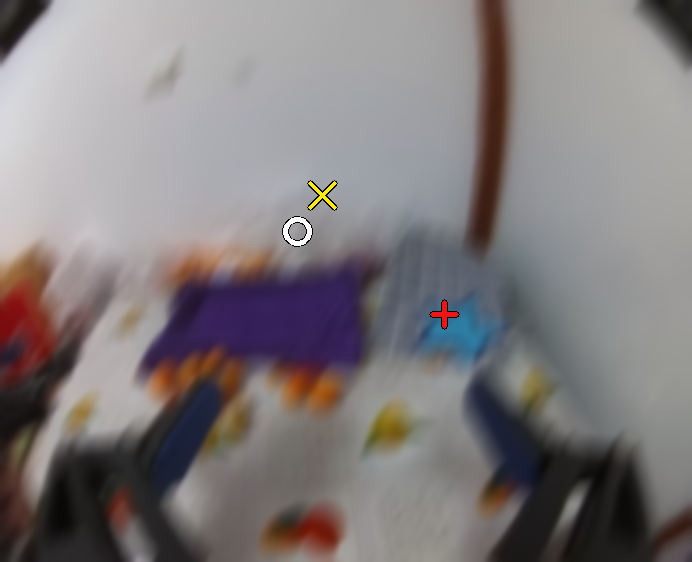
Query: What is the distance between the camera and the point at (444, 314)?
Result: 0.487 m
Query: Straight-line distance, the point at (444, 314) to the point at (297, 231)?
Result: 0.364 m
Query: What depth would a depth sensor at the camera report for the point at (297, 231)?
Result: 0.634 m
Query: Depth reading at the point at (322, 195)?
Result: 0.675 m
